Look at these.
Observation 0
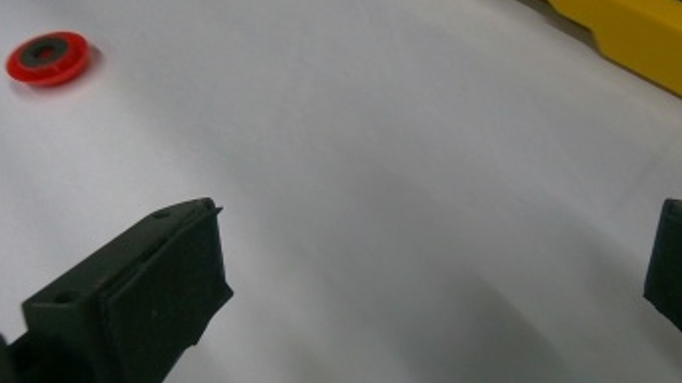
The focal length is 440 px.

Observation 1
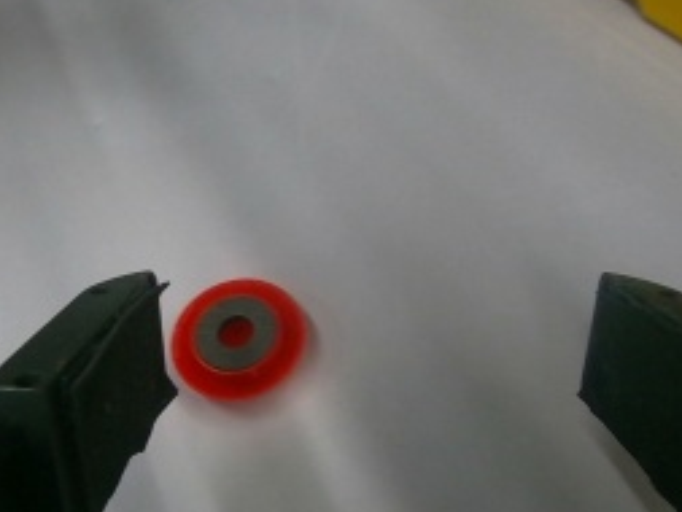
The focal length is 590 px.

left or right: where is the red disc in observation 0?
left
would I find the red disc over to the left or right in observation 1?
left
